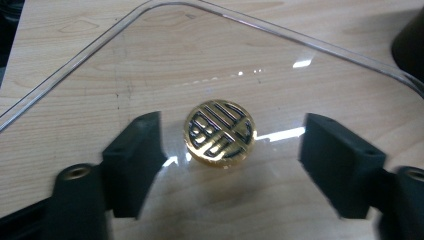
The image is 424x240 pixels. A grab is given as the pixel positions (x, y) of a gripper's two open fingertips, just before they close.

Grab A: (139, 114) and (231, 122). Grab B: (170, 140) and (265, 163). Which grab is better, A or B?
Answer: B

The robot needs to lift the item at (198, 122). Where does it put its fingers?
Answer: [[167, 145], [267, 158]]

